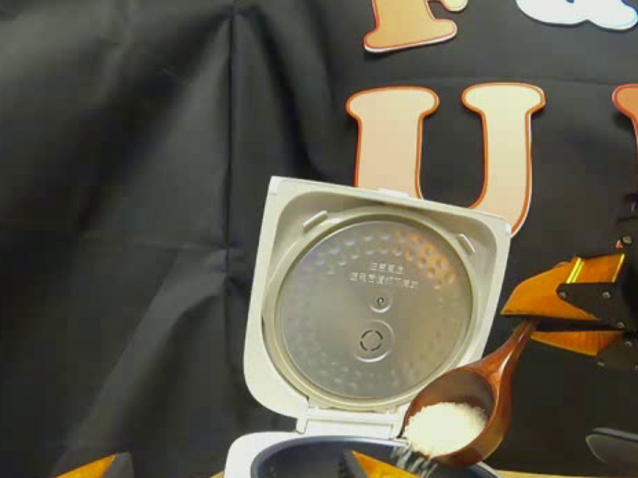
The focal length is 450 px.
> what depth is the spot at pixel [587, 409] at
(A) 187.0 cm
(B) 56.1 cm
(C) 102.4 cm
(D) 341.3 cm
B
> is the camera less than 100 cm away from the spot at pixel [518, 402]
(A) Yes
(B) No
A
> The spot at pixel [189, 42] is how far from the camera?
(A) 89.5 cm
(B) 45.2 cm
A
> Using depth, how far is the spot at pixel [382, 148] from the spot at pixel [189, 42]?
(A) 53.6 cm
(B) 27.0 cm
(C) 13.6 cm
A
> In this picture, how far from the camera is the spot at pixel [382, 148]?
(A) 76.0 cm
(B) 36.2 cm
A
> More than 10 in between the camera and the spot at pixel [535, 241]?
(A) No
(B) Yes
B
